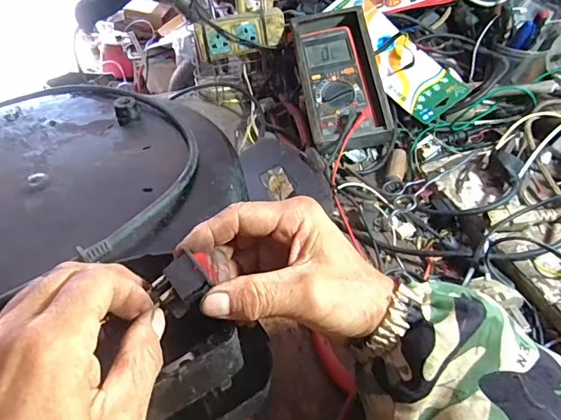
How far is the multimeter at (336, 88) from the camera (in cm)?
61.2
